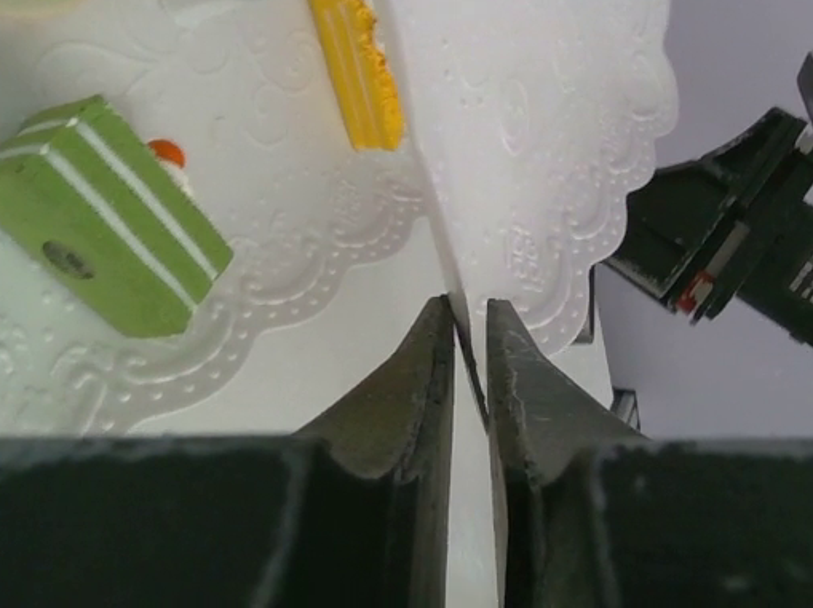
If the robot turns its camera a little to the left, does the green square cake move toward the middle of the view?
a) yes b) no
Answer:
a) yes
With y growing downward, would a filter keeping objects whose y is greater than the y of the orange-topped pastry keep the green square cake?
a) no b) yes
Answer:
b) yes
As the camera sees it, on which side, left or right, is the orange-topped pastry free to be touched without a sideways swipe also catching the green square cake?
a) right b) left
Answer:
a) right
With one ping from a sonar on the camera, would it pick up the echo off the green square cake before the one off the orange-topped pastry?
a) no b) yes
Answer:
b) yes
